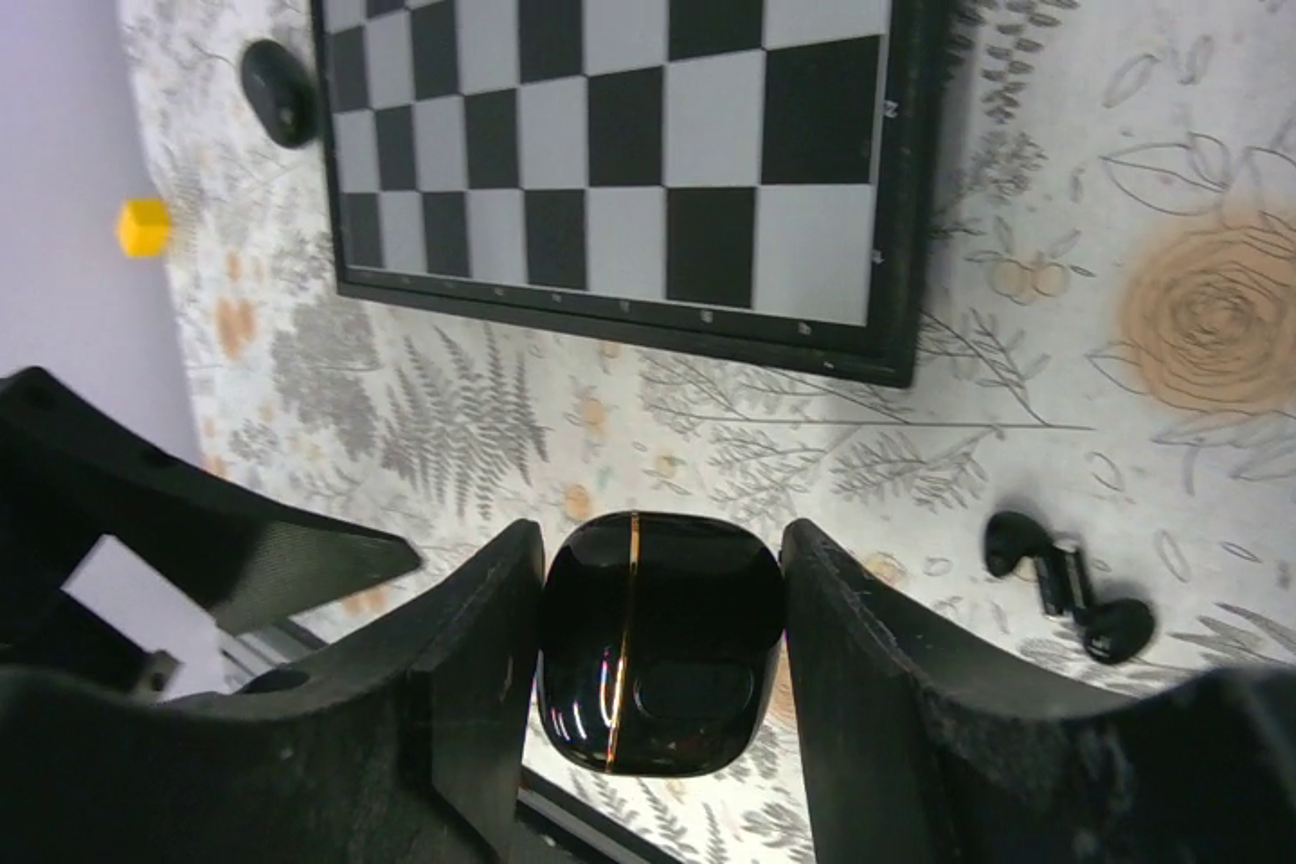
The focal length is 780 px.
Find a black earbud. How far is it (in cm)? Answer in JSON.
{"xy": [1113, 621], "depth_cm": 18.9}
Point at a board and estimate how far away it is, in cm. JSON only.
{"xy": [630, 170], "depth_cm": 25.0}
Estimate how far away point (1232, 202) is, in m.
0.165
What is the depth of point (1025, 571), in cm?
21.1
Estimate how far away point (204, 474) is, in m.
0.228
